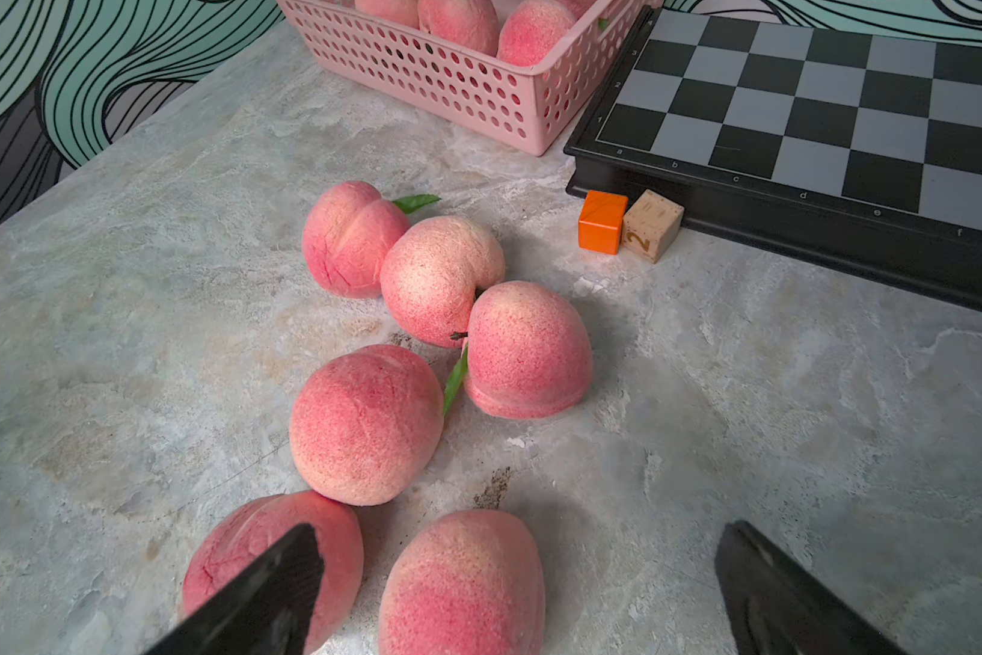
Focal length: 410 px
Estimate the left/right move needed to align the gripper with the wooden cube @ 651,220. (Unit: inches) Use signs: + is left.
-3.6

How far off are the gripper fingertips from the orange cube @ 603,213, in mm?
228

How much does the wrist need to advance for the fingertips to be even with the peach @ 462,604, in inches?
1.4

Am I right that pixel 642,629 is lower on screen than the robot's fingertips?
yes

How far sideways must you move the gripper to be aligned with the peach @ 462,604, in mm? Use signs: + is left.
21

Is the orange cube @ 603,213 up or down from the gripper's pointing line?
up

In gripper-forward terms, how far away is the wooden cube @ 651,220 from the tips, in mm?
207

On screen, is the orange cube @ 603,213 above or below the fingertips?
above

